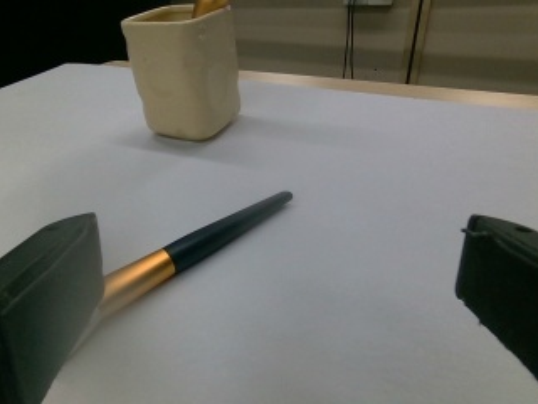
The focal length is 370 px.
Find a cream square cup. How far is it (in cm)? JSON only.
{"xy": [179, 46], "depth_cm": 29.8}
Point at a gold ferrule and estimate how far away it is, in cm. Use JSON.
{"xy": [137, 276], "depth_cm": 20.2}
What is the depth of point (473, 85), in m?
1.30
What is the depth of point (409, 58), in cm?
134.2
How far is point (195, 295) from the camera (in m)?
0.20
